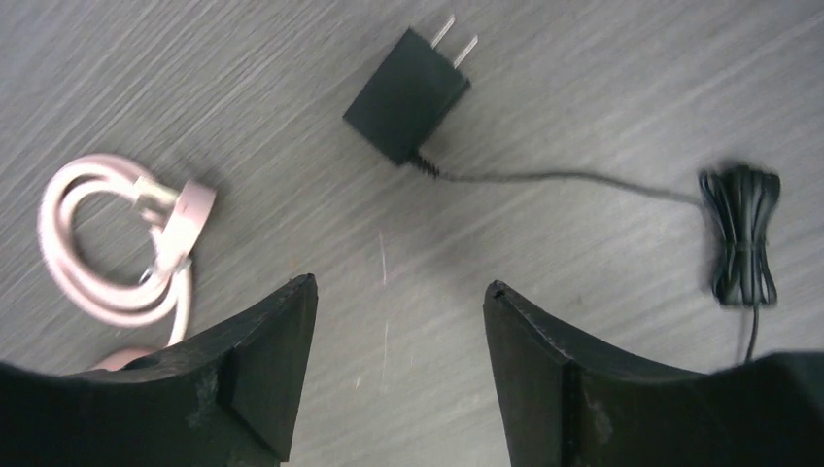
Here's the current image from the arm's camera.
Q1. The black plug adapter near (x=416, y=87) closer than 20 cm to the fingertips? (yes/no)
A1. Yes

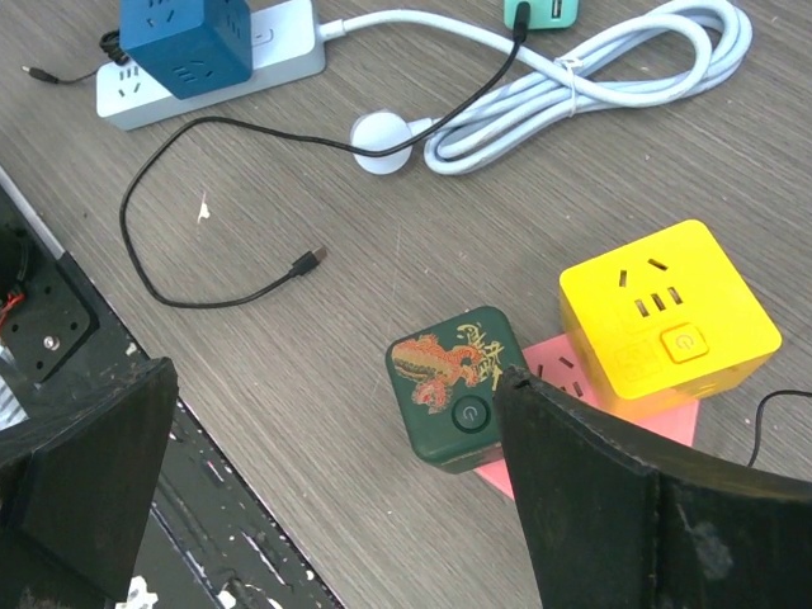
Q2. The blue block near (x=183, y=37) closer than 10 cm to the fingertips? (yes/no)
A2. No

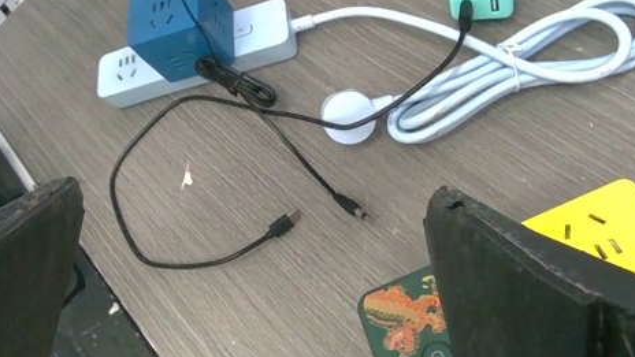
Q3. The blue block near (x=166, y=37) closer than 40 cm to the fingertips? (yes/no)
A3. Yes

